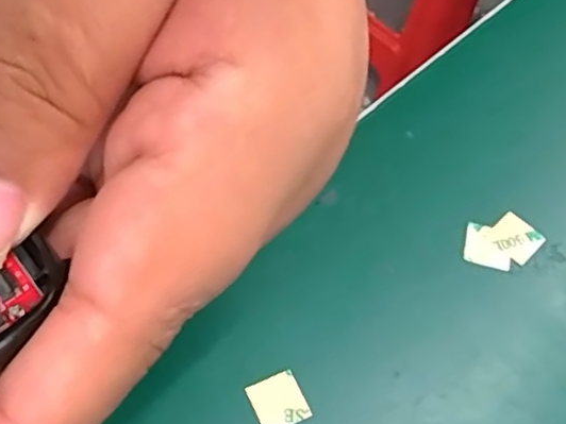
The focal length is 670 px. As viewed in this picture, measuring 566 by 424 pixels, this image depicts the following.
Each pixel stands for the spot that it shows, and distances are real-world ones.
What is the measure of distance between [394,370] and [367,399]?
1.3 centimetres

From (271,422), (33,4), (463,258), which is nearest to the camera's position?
(33,4)

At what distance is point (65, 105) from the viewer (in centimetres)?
9.6

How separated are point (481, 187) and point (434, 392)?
0.255 feet

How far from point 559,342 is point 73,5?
0.622 feet

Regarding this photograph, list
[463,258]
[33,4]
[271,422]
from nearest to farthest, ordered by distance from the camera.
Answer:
[33,4] < [271,422] < [463,258]

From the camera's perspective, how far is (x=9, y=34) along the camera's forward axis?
9.2 cm

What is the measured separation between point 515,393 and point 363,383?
0.047 meters

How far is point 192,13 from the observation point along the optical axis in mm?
96

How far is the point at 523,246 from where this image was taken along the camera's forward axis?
23.7 centimetres

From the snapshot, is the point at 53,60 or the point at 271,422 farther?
the point at 271,422

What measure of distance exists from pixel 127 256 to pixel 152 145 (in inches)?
0.64

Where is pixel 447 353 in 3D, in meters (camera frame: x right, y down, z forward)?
(0.051, 0.045, 0.218)

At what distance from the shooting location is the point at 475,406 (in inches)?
8.31

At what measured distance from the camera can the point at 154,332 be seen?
95 millimetres

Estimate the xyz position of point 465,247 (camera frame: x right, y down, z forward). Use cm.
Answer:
(6.2, 1.2, 23.6)

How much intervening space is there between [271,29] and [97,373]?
5.4 centimetres

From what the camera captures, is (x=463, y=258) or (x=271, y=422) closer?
(x=271, y=422)

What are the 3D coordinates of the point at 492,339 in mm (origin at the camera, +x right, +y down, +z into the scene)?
(66, 41, 221)

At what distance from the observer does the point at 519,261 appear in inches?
9.29

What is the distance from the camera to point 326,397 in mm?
206

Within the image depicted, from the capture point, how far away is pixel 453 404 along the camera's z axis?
21.1 centimetres
